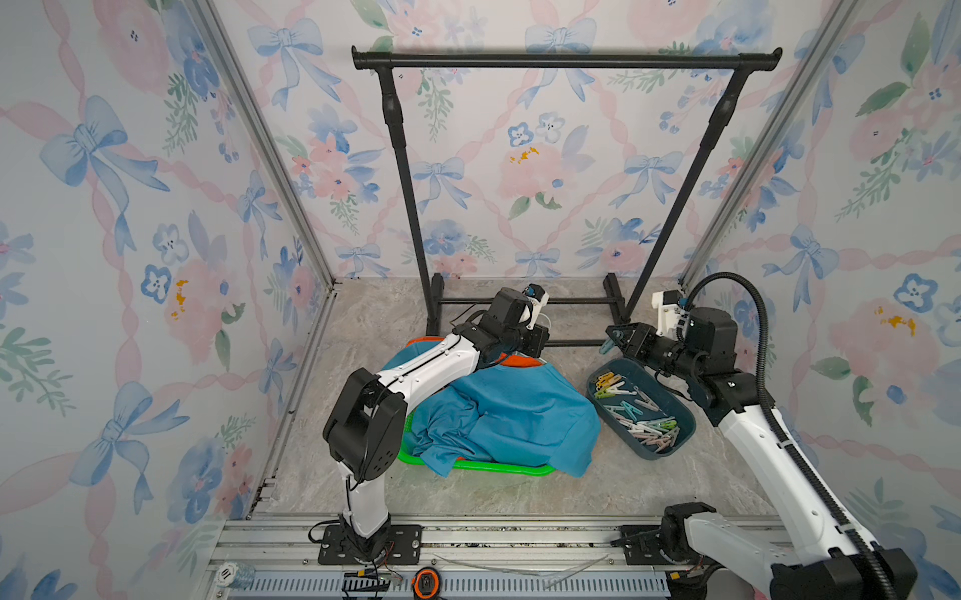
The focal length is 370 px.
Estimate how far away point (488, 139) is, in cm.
92.6
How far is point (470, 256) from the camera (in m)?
1.204
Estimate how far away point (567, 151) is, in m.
0.948
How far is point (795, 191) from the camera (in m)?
0.838
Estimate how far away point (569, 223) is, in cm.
111.3
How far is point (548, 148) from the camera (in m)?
0.941
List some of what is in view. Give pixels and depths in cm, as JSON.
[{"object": "black clothes rack", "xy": [618, 315], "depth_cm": 110.8}]
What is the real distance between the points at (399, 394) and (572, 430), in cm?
44.6
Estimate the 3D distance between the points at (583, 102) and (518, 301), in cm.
52.4
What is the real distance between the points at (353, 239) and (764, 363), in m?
1.056
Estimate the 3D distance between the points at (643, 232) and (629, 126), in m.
0.330
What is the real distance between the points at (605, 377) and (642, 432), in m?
0.158
